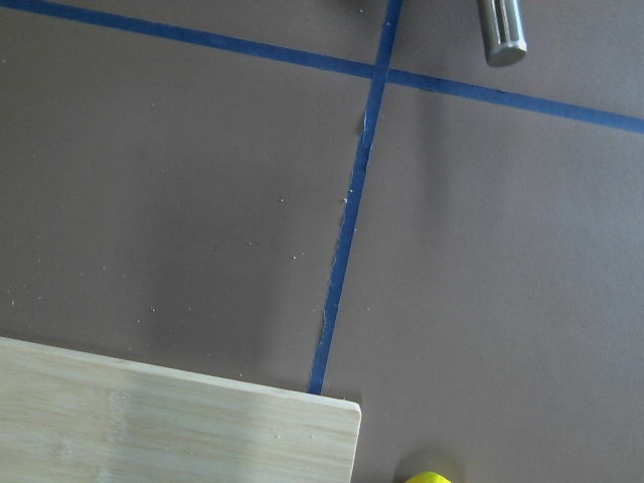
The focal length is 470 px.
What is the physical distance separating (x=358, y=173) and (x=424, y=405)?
178 mm

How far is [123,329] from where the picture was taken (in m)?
0.348

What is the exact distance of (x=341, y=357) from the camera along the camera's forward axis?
1.134ft

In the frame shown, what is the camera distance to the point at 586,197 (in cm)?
34.2

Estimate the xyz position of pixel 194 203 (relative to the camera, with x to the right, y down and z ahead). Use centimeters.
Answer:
(-9.6, -2.7, 34.6)

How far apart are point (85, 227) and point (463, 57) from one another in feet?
1.009

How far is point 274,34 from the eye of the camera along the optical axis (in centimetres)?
34.4

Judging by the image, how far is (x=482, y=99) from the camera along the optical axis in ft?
1.121

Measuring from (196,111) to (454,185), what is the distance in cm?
19.8

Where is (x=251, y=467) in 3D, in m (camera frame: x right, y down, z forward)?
(-0.052, 0.164, 0.335)

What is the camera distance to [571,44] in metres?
0.340

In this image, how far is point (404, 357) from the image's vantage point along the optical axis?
345mm

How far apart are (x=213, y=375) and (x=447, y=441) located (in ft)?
0.591

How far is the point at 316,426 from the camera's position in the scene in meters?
0.336

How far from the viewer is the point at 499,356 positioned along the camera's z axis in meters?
0.344

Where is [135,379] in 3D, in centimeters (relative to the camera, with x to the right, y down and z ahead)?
(-13.5, 10.1, 33.5)

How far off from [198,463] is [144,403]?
0.192 feet

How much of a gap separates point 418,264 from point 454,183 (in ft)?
0.213
